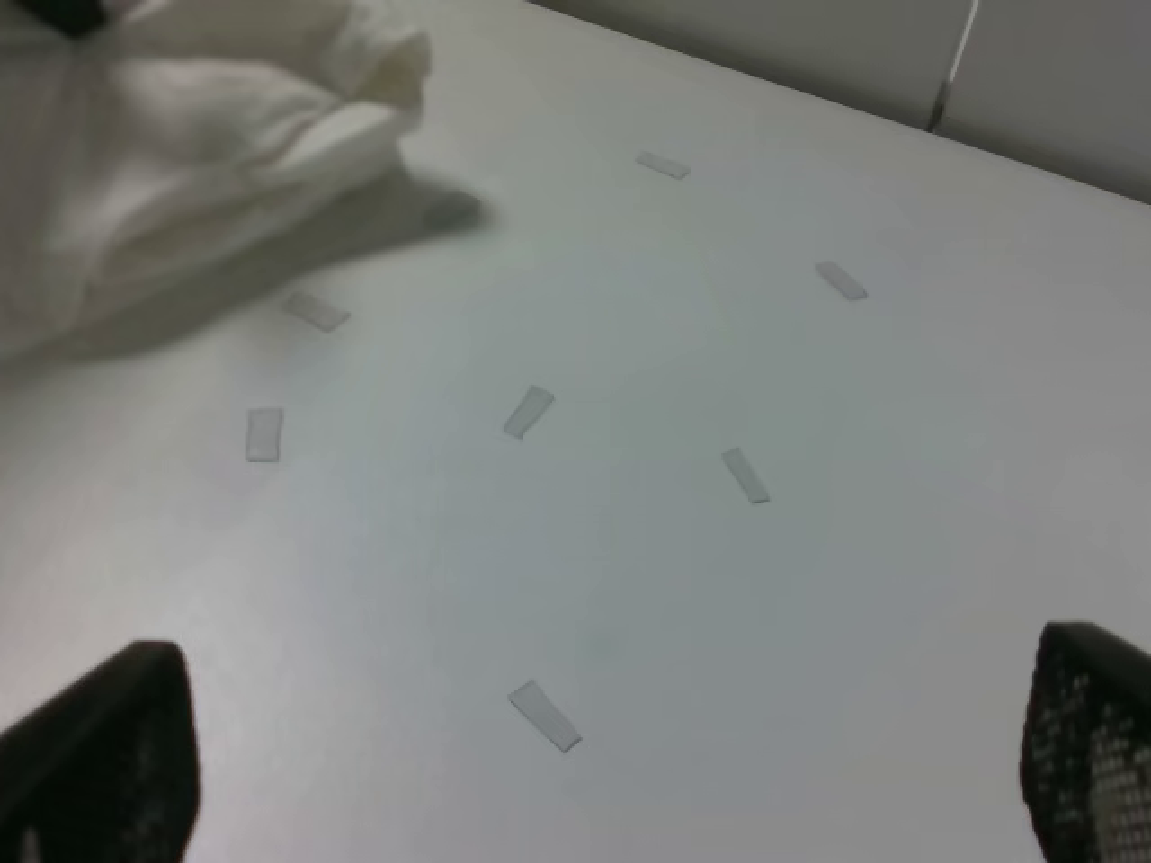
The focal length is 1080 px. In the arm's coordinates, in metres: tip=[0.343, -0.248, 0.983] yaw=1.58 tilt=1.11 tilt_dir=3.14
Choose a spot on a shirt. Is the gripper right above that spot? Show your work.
Shirt: at (164, 128)
Spot straight below the gripper: below the picture
Offset right in the picture ≈ -0.156 m
Offset up in the picture ≈ 0.310 m
Picture right, in the arm's axes = (cos(yaw), sin(yaw)) = (cos(1.58), sin(1.58)) = (-0.009, 1.000)
Picture up, in the arm's axes = (-sin(yaw), cos(yaw)) = (-1.000, -0.009)
Move = offset right * picture right + offset up * picture up = -0.156 * (-0.009, 1.000) + 0.310 * (-1.000, -0.009) = (-0.309, -0.159) m
Goal = tip + move = (0.343, -0.248) + (-0.309, -0.159) = (0.034, -0.407) m
Distance to move = sqrt((-0.309)^2 + (-0.159)^2) = 0.348 m
Lined up (within 0.02 m)? 0.348 >= 0.02, so no
